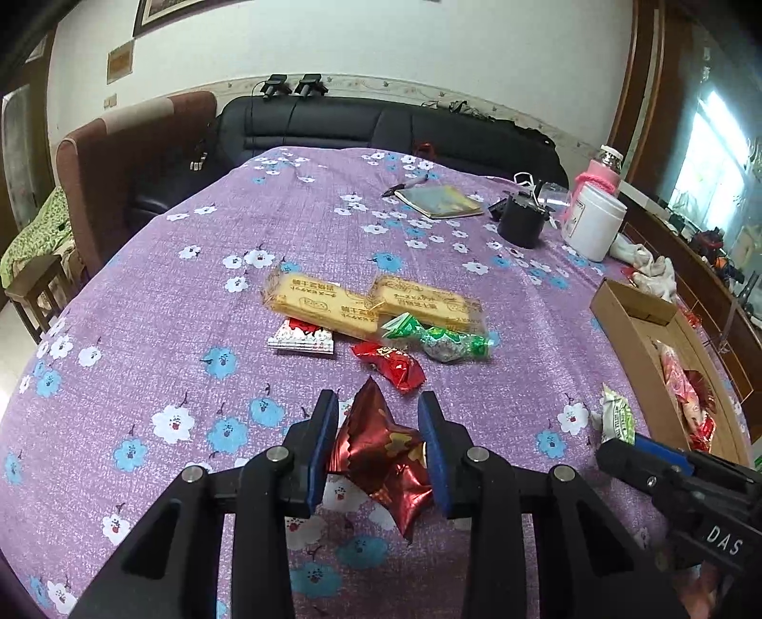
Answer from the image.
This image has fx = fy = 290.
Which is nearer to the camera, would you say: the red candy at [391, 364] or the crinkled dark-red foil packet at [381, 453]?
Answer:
The crinkled dark-red foil packet is nearer.
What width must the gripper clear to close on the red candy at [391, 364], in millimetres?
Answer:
The red candy at [391, 364]: about 17 millimetres.
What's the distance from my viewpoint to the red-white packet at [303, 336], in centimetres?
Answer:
Close to 17.0 centimetres.
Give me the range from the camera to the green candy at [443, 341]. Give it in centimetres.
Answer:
The camera is 17.4 centimetres from the green candy at [443, 341].
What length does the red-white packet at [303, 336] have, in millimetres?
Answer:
Around 36 millimetres long.
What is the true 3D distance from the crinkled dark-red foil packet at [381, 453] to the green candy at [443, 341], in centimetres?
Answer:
Around 9.0 centimetres.
